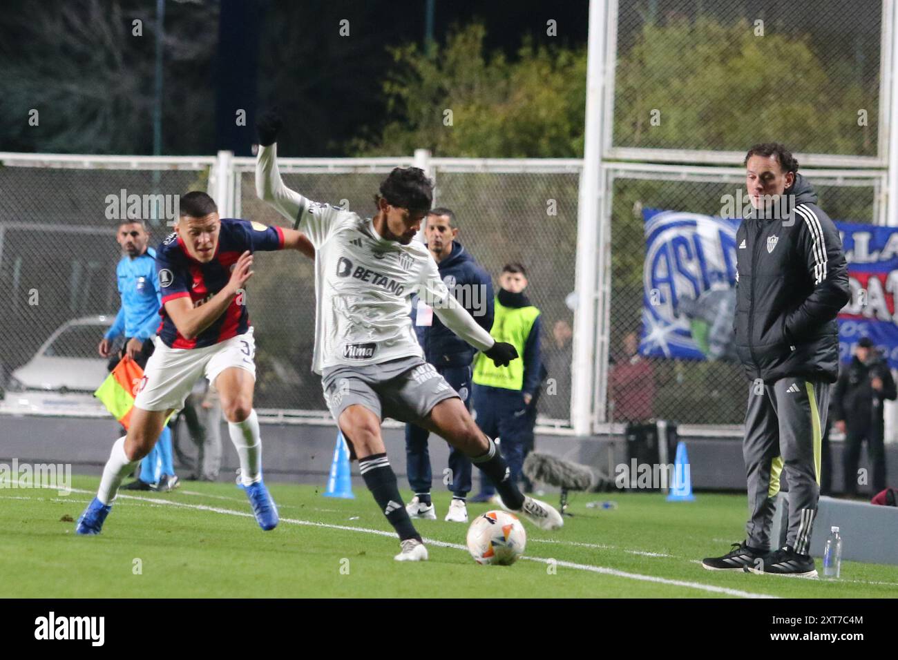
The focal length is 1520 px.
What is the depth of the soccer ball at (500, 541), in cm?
818.8
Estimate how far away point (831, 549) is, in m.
9.15
